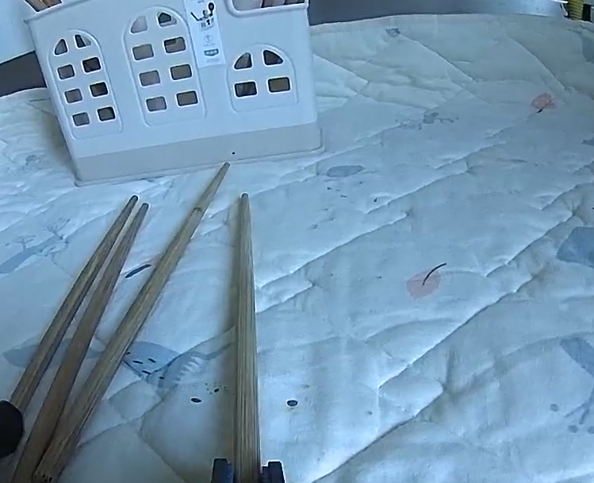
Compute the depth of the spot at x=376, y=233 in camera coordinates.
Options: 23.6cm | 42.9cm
23.6cm
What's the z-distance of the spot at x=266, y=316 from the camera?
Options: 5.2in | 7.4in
7.4in
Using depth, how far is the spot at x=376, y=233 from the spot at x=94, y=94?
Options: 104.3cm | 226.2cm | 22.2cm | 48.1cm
22.2cm
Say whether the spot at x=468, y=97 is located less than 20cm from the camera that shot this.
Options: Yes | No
No
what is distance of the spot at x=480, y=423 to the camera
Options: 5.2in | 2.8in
5.2in
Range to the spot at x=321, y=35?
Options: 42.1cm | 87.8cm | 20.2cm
42.1cm
